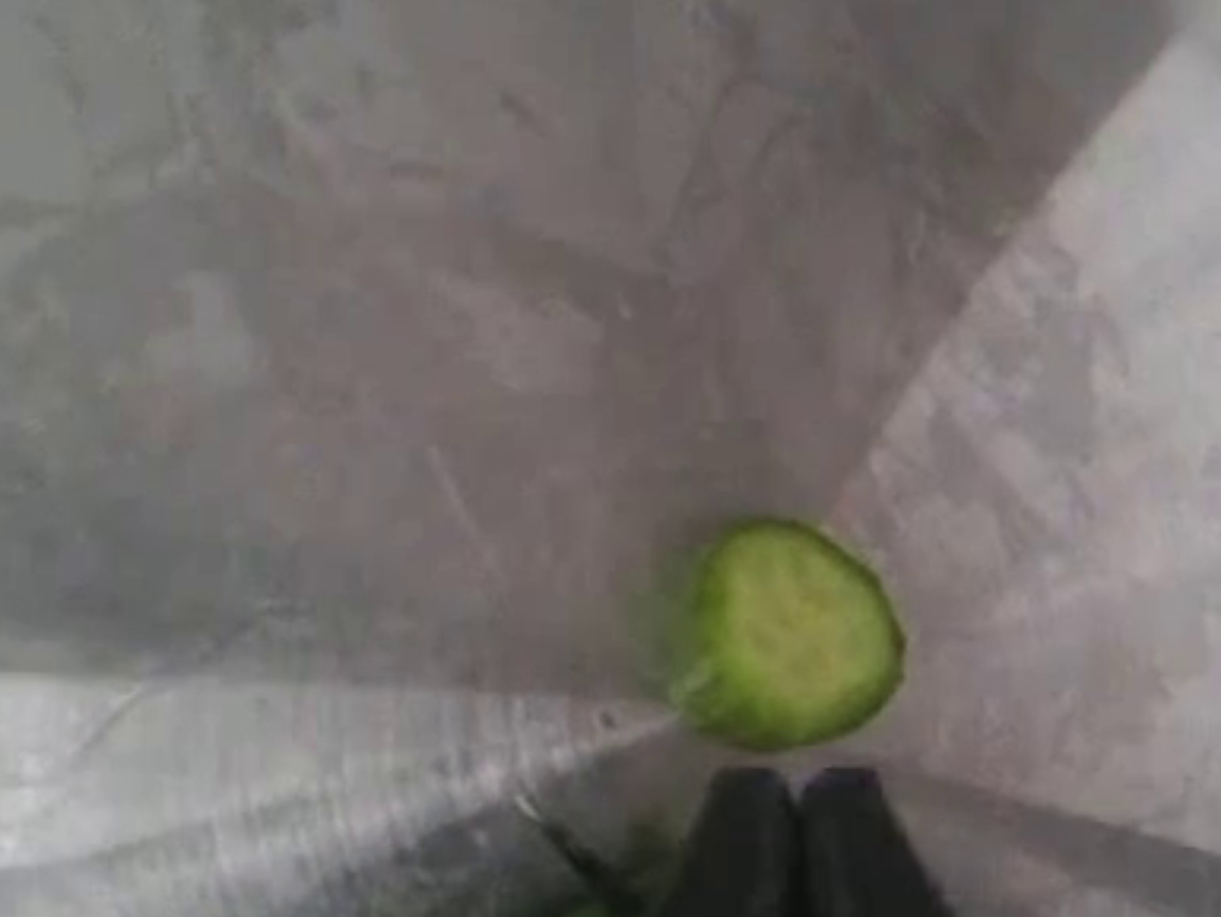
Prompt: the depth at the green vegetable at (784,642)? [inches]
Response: 6.1 in

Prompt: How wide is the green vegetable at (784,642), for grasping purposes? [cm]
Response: 2.4 cm

